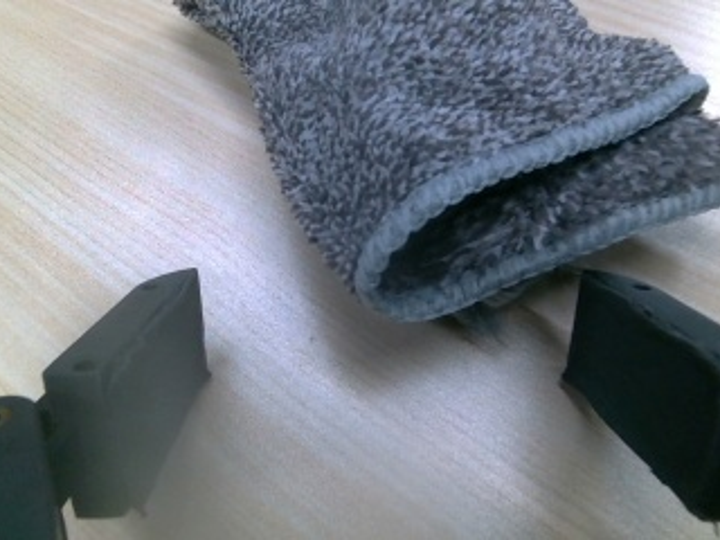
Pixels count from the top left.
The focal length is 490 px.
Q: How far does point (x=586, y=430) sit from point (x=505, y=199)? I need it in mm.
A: 53
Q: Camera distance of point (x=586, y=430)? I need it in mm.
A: 101
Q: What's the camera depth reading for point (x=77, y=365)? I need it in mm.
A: 59
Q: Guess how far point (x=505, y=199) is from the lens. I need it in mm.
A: 83
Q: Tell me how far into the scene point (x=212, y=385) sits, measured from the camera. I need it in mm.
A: 102
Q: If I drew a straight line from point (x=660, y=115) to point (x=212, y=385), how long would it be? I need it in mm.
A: 104
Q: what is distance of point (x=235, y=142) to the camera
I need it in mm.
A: 135
